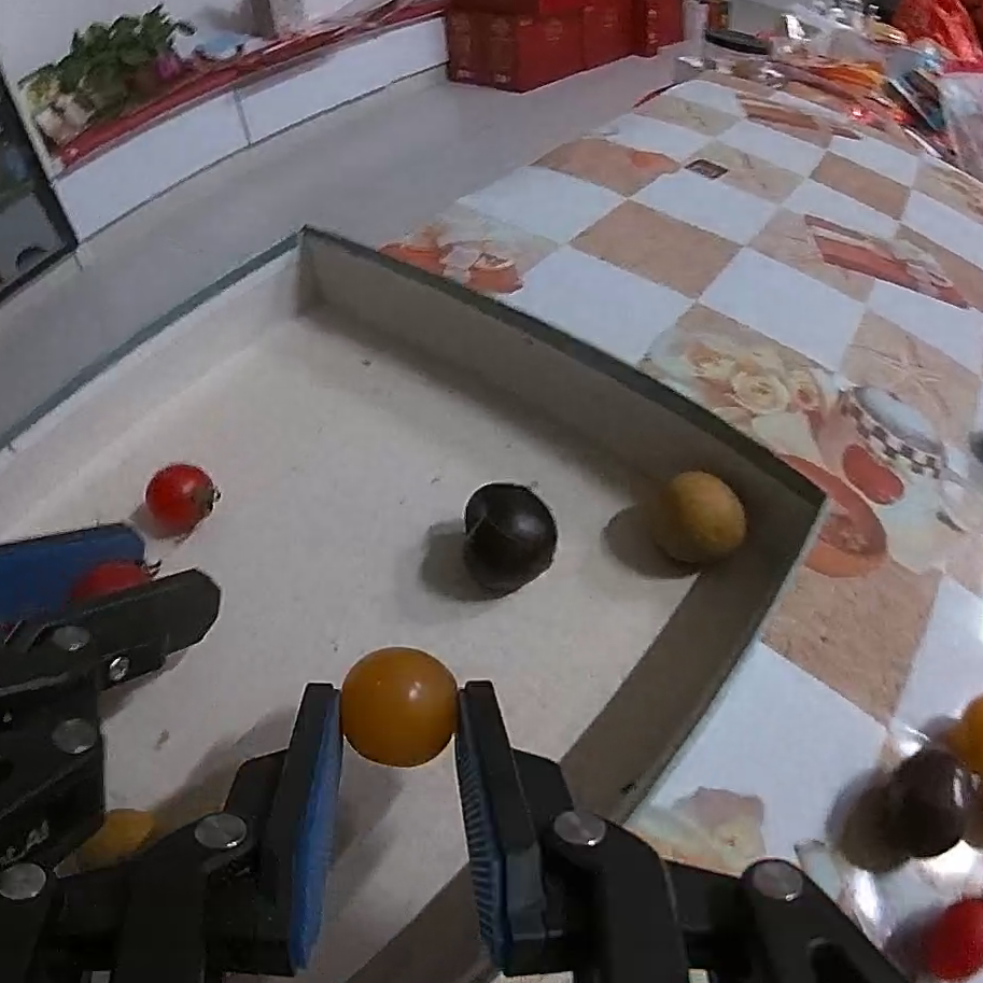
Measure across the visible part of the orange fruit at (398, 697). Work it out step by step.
Physical span ≈ 2.2 cm
Edge pixels: (398, 647), (398, 766)
Apparent span = 766 - 647 = 119 px
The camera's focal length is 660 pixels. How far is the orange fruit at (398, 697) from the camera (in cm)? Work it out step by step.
Distance from the camera = focal length * physical span / apparent span = 660 * 2.2 / 119 = 12.2 cm
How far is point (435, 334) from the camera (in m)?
0.22
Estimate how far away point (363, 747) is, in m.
0.12
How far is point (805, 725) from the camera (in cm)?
14.5
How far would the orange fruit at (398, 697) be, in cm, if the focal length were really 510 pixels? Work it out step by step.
Distance from the camera = focal length * physical span / apparent span = 510 * 2.2 / 119 = 9.4 cm
